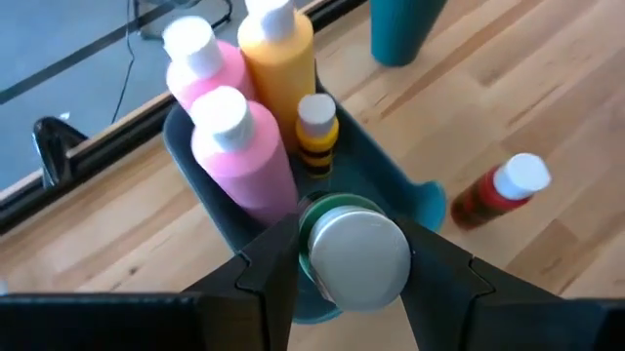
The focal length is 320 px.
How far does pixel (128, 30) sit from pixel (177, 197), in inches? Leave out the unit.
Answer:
62.8
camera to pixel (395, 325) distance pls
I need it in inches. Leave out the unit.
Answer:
10.4
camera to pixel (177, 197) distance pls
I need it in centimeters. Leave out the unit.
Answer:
31.1
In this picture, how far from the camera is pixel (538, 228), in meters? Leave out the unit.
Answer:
0.288
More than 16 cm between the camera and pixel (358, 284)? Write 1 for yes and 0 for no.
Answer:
0
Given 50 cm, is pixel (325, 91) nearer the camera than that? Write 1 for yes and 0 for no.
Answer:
1
